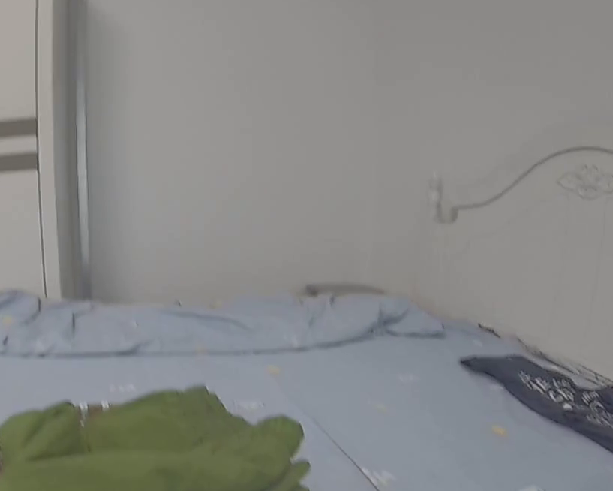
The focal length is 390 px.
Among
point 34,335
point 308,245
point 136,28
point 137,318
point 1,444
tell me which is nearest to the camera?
point 1,444

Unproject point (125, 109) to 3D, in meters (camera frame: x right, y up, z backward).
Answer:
(-0.780, 0.681, -1.716)

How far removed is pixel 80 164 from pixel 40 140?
51.8 centimetres

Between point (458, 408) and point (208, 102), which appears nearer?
point (458, 408)

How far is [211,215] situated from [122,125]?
0.610 meters

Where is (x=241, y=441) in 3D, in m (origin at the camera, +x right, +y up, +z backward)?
(-0.049, -0.171, -0.316)

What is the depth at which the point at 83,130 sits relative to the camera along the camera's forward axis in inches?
64.00

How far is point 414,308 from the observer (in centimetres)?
135.4

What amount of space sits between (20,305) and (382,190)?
6.239ft

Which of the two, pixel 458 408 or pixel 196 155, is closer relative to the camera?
pixel 458 408

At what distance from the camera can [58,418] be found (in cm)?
27.5

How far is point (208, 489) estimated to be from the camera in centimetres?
23.6

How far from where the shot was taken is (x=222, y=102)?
1.924m

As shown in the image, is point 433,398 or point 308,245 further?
point 308,245

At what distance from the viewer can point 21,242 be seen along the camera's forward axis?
1108 mm

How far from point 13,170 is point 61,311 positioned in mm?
594

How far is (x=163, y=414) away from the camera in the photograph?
13.82 inches

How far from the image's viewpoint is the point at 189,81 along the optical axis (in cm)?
184.6

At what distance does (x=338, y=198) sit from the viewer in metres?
2.236

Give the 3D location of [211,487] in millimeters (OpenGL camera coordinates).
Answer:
(-58, -171, -238)

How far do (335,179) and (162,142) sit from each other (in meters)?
0.916

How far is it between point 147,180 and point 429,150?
130.4cm

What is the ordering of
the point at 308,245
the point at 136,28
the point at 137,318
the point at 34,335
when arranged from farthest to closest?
the point at 308,245
the point at 136,28
the point at 137,318
the point at 34,335
